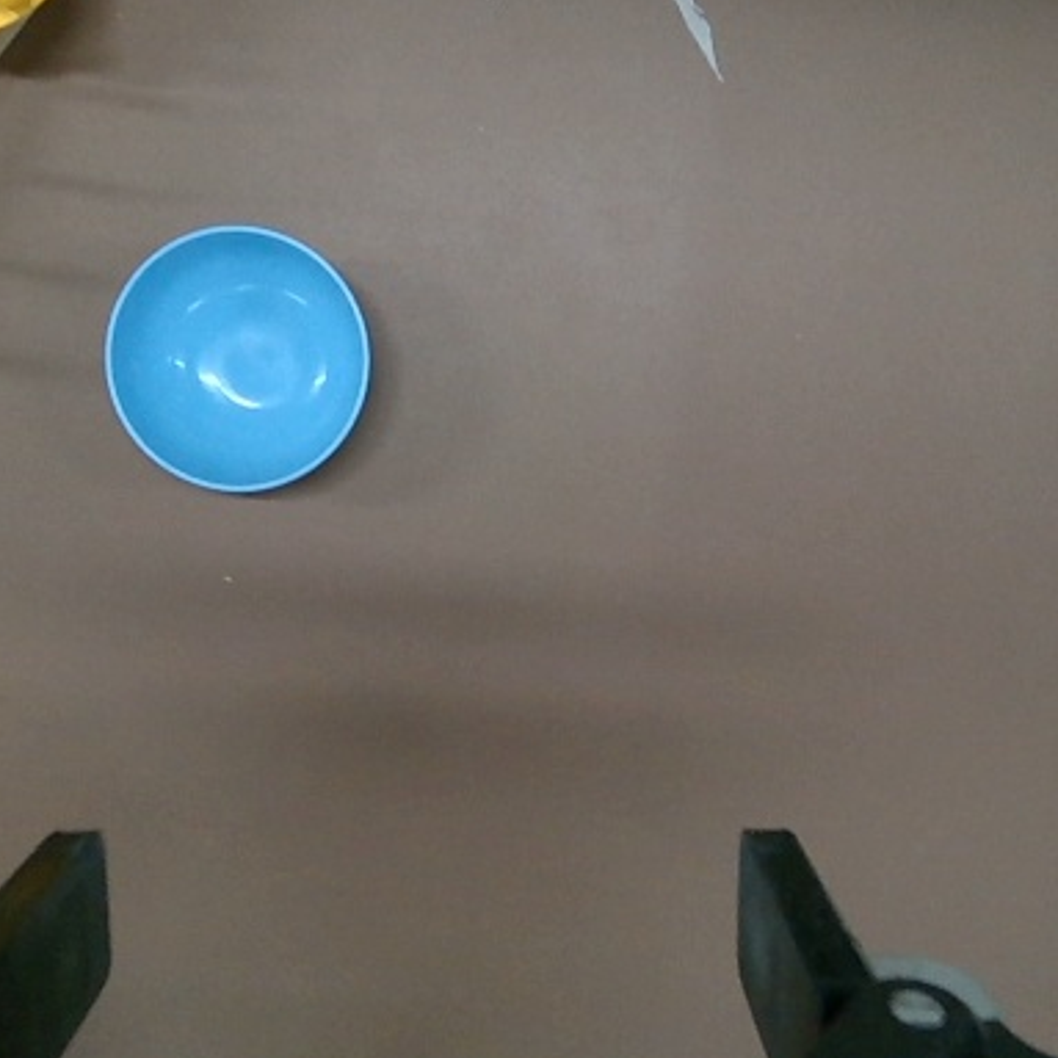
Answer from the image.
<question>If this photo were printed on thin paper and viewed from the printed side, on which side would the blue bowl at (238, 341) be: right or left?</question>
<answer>Left.</answer>
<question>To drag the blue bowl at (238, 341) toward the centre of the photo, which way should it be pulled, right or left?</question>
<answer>Right.</answer>
